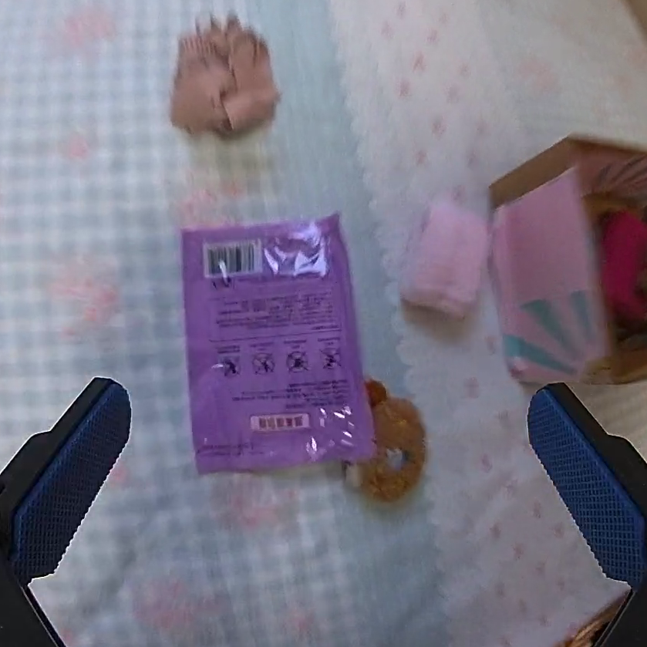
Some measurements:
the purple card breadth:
9.8 cm
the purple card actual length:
14.4 cm
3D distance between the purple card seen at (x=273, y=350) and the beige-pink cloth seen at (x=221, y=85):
16.0 cm
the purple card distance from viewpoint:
26.4 cm
